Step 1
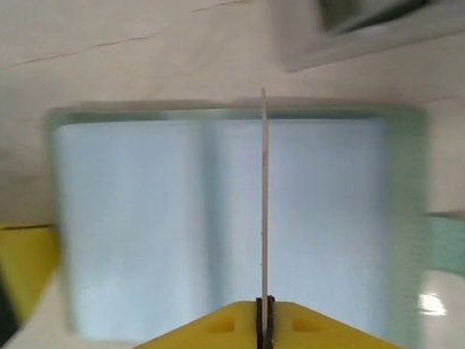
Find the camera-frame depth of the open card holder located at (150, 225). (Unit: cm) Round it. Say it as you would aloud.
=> Twenty centimetres
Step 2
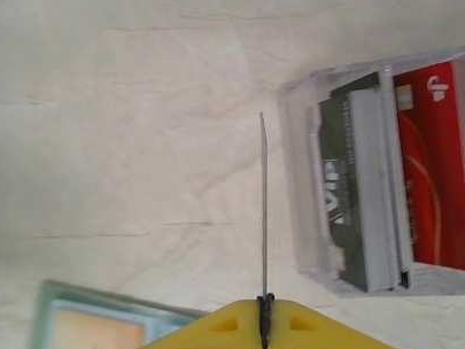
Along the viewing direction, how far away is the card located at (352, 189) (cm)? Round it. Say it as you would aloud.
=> Nineteen centimetres
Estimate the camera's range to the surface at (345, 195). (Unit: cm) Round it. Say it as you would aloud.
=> Twenty centimetres
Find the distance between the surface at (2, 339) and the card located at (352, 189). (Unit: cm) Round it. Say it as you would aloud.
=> Twenty-three centimetres
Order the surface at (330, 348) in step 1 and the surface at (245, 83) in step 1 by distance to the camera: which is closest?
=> The surface at (330, 348) in step 1
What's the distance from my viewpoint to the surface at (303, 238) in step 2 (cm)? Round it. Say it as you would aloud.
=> Twenty-five centimetres
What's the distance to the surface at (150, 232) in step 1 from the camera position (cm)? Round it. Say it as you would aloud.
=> Twenty centimetres
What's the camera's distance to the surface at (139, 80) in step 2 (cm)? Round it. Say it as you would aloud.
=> Twenty-six centimetres
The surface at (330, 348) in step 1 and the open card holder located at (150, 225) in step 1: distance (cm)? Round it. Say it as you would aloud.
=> Fourteen centimetres
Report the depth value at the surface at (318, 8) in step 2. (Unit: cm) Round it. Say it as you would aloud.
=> Twenty-four centimetres
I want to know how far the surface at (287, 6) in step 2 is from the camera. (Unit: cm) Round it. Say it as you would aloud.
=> Twenty-four centimetres
